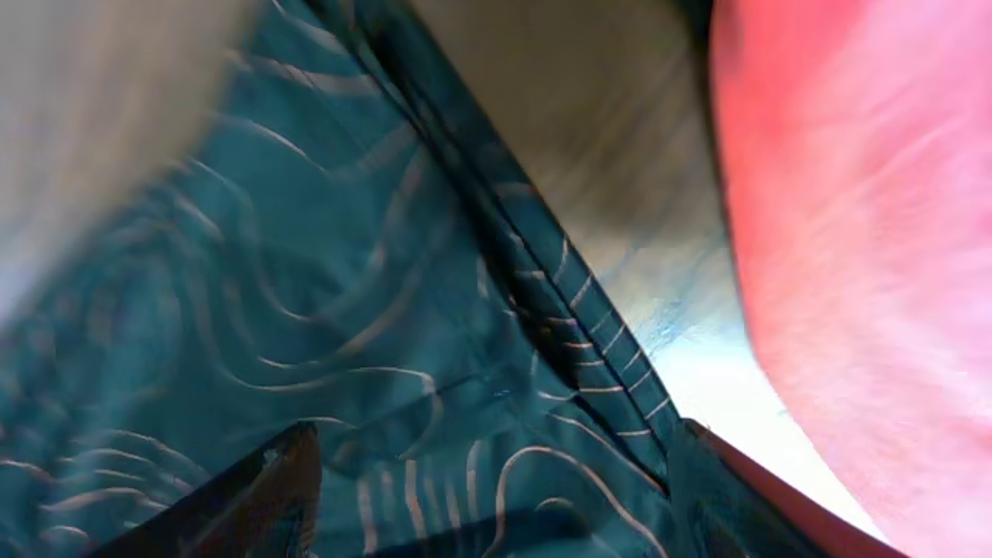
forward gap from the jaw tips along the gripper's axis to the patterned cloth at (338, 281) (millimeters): 90
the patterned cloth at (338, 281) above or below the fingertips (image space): above
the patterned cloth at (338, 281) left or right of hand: left
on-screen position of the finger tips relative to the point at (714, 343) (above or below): below
